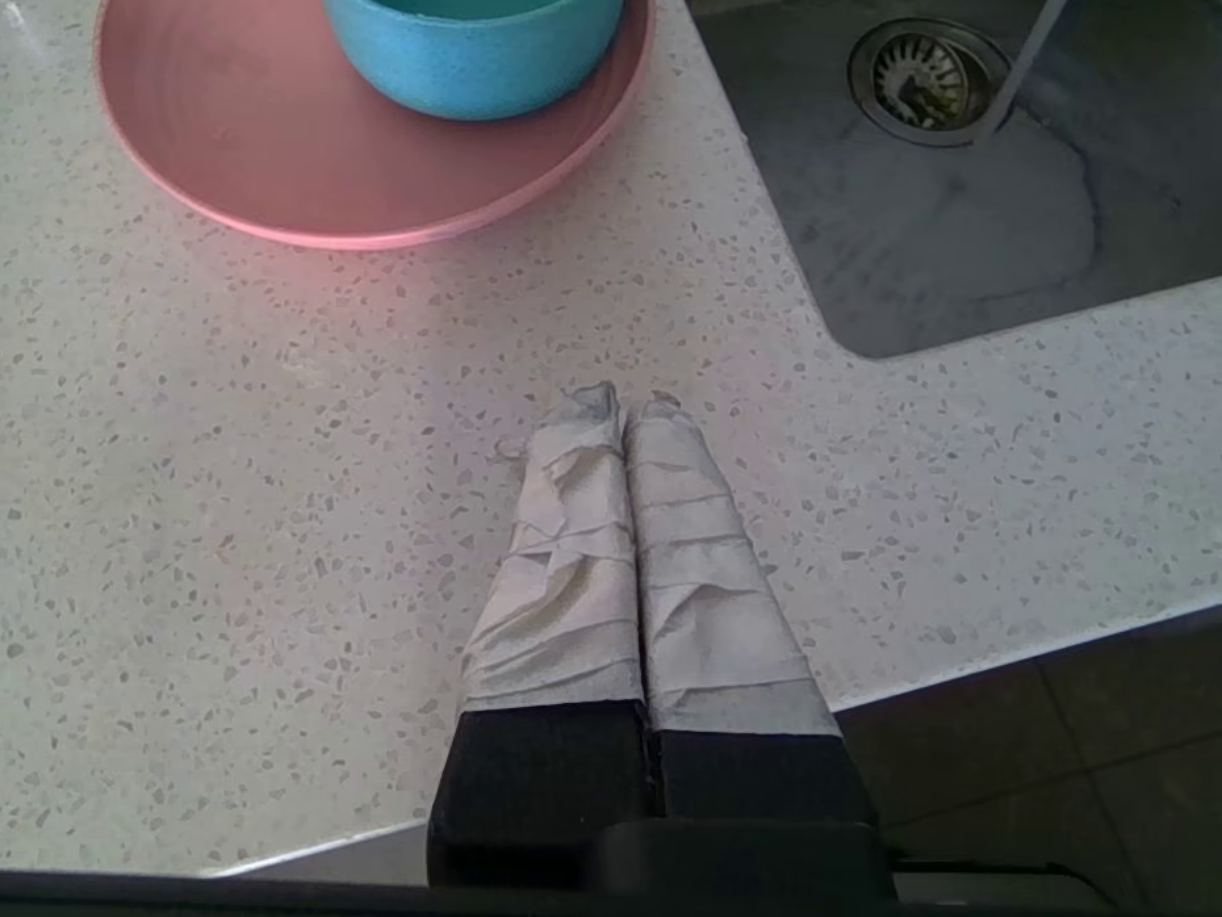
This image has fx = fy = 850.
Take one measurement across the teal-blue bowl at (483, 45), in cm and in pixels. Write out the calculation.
True size ≈ 9.3 cm
Edges: (340, 45), (610, 45)
Size in the image = 610 - 340 = 270 px
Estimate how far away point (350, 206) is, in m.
0.30
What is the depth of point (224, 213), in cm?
27.3
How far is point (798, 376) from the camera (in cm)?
28.1
